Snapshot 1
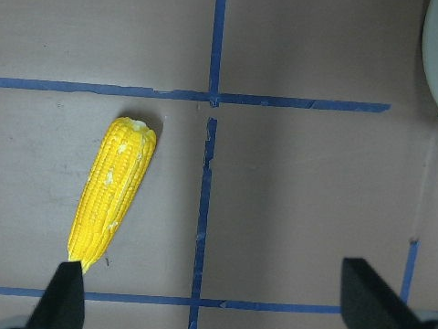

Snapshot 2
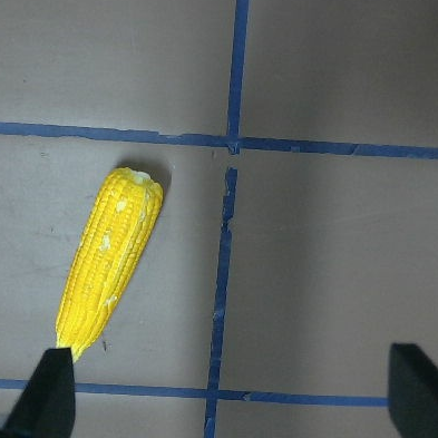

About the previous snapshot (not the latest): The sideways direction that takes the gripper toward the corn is left.
